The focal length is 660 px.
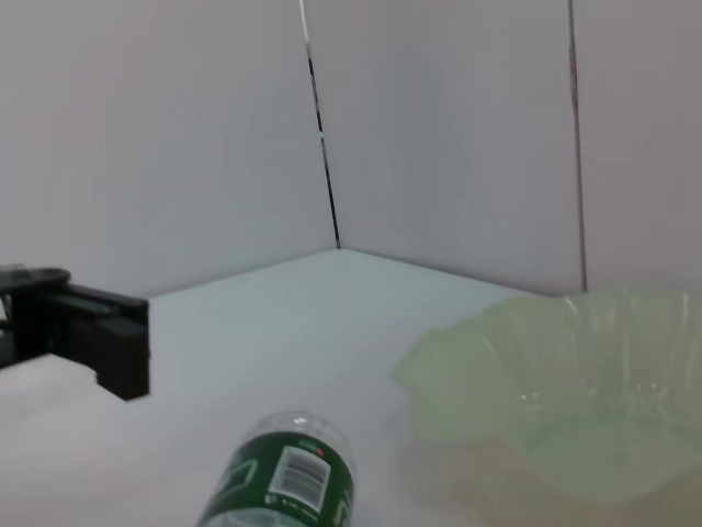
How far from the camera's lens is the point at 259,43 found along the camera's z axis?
0.796m

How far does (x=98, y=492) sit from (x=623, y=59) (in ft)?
1.449

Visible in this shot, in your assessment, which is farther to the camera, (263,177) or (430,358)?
(263,177)

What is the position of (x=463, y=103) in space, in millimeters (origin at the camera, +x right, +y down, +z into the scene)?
(98, -151, 623)

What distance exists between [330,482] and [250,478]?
1.33 inches

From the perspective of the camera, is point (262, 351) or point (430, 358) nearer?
point (430, 358)

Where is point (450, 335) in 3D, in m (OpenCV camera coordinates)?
(0.055, 0.042, 0.400)

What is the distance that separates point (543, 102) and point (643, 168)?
103 millimetres

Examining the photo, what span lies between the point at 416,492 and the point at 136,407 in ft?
0.779

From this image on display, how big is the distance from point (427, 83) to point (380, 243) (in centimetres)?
21.9

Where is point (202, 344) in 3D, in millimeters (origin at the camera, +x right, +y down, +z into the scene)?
(-139, 71, 594)

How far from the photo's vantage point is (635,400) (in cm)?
38.7

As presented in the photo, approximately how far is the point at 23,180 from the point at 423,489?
1.829 ft

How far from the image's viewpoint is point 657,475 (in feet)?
1.061

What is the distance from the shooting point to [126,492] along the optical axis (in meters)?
0.372

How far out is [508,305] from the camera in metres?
0.422

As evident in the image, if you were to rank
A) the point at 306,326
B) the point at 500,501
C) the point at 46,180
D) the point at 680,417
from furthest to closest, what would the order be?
the point at 46,180, the point at 306,326, the point at 680,417, the point at 500,501

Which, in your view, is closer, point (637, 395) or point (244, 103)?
point (637, 395)

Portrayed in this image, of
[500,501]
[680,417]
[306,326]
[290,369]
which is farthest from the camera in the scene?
[306,326]

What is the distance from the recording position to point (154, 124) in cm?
75.0

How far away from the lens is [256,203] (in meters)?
0.827

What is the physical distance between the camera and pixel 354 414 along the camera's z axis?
0.425m

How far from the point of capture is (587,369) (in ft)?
1.325
